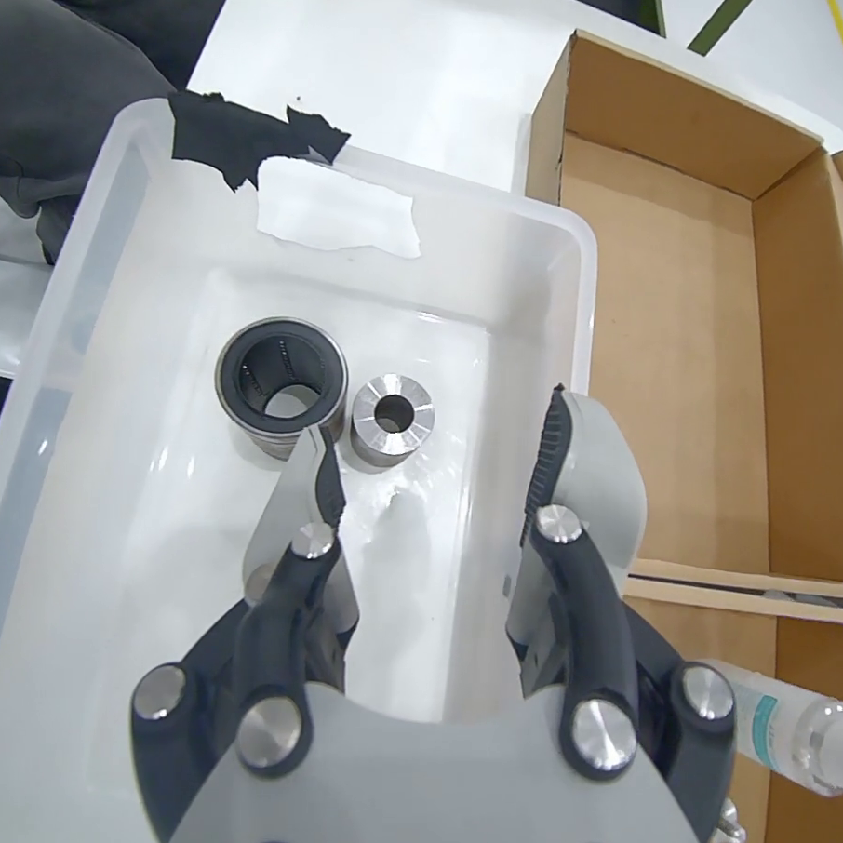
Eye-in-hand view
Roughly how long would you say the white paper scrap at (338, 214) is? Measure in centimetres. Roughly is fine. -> 7
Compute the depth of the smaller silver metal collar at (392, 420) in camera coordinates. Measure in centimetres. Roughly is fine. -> 23
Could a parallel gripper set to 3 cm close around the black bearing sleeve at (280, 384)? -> No.
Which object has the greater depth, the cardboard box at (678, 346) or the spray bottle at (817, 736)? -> cardboard box
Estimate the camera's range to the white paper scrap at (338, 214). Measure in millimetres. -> 206
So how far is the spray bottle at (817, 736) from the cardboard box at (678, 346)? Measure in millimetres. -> 237
